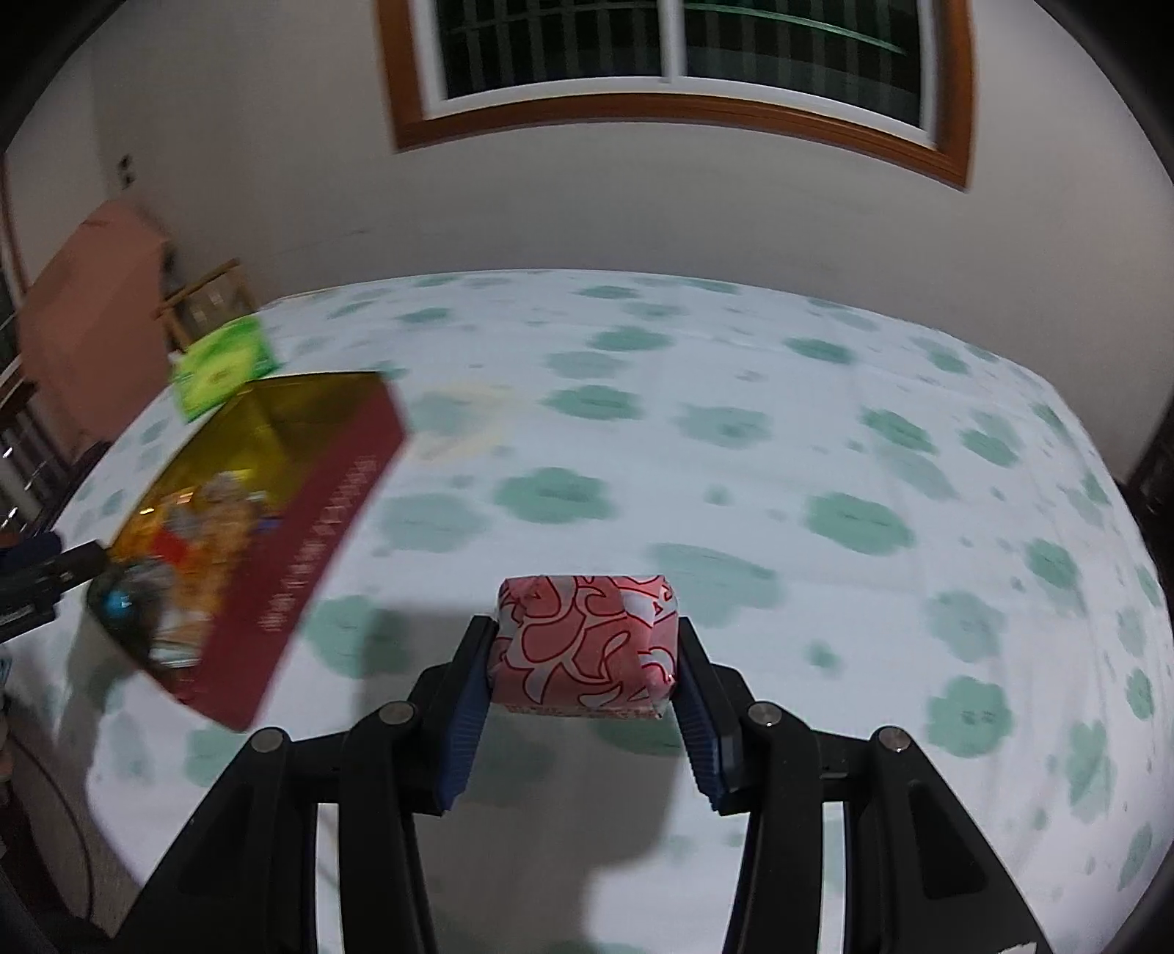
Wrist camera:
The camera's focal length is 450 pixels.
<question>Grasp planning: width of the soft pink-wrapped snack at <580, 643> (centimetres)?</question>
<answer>4.3 cm</answer>
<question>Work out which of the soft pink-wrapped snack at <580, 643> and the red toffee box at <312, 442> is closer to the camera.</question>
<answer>The soft pink-wrapped snack</answer>
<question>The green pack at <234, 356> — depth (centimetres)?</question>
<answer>36.9 cm</answer>
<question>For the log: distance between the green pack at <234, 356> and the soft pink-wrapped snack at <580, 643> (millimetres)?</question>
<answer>506 mm</answer>
